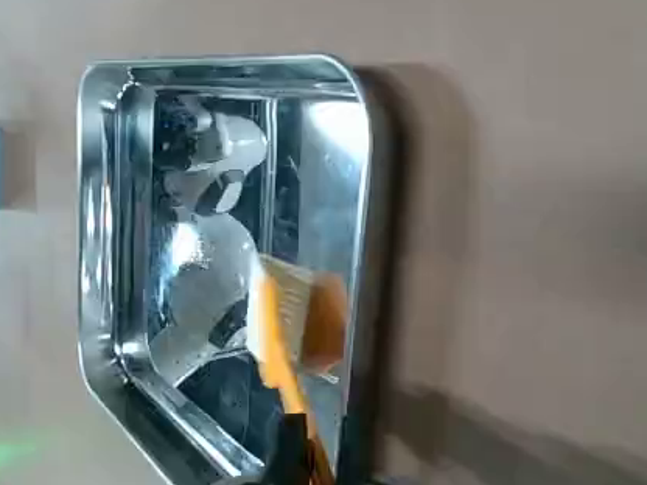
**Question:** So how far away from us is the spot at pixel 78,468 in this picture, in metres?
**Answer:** 0.507 m.

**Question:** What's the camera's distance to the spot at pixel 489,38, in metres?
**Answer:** 0.164 m.

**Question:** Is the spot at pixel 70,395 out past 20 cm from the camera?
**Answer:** Yes.

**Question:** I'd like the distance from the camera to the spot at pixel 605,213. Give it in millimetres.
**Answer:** 141 mm.

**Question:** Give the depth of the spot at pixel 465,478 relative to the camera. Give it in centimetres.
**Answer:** 18.1 cm.

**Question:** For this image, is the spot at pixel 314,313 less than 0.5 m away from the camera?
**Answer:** Yes.

